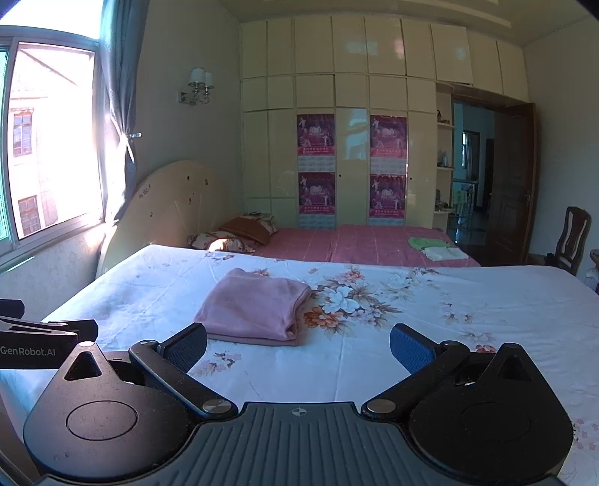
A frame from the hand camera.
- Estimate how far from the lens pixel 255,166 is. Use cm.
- 296.2 cm
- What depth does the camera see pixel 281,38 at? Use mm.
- 2360 mm
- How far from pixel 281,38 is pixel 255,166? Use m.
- 1.552 m
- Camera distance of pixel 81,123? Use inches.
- 37.0 in
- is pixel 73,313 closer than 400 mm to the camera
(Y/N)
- N
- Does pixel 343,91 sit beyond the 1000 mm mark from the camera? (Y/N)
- Y
